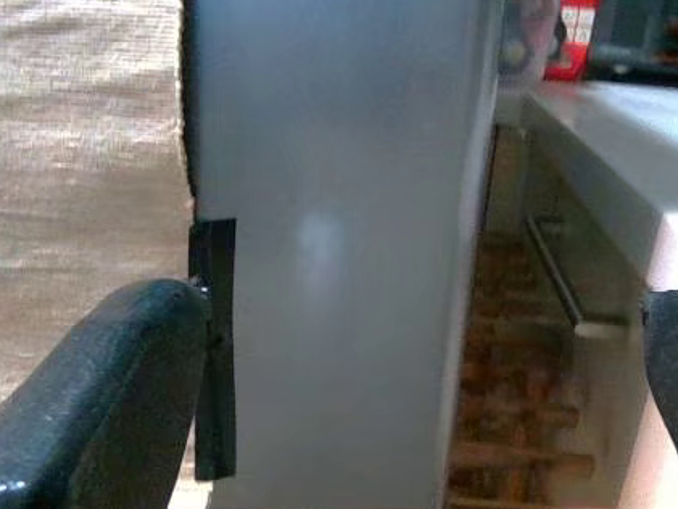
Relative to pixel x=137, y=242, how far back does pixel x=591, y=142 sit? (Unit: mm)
177 mm
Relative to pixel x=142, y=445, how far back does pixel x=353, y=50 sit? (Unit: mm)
156 mm
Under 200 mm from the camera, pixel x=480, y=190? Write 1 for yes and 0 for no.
0
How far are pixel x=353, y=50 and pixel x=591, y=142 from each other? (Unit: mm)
263 mm
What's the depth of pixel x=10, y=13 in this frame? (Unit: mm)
226 mm
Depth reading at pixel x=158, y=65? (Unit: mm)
231 mm
